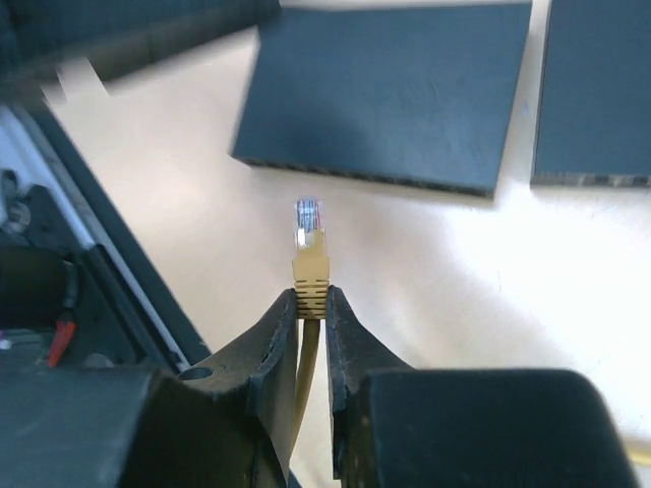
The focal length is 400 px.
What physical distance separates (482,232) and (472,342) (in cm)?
5.8

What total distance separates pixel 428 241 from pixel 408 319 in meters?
0.045

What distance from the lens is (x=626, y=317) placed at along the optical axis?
0.186 m

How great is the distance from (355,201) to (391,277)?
1.99 inches

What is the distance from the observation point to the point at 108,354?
0.295 m

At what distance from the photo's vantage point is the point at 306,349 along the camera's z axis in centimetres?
14.1

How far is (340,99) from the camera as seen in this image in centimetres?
23.1

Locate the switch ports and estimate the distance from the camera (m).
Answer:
(367, 175), 0.223 m

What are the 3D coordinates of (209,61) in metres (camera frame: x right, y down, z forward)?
(-0.090, -0.141, 0.304)

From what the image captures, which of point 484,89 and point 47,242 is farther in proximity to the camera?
point 47,242

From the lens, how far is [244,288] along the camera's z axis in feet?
0.870

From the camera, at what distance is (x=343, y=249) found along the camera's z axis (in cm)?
24.3

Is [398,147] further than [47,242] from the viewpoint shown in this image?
No

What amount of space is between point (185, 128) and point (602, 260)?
0.925 feet

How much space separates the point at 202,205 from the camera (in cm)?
28.7

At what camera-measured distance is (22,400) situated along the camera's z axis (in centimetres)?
3.3

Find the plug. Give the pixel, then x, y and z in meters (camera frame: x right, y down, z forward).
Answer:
(308,242), at (-0.007, -0.002, 0.141)

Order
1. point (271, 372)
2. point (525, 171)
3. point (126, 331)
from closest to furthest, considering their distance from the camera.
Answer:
point (271, 372) < point (525, 171) < point (126, 331)

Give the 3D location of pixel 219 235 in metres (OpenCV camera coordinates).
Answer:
(-0.075, -0.008, 0.278)
